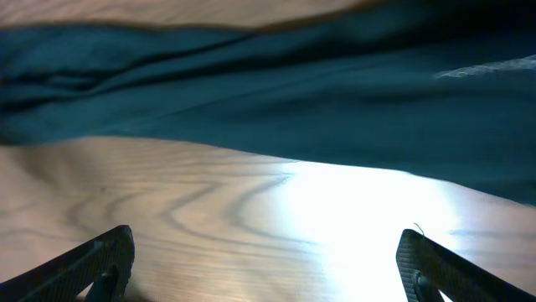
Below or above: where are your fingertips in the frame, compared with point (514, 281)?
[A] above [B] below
[A]
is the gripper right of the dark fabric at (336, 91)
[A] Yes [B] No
[B]
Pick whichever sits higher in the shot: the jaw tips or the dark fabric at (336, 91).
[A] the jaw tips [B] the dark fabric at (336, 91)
[B]
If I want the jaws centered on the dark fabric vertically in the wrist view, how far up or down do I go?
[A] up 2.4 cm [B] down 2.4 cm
[A]
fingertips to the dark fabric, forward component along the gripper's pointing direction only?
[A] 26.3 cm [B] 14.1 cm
[B]
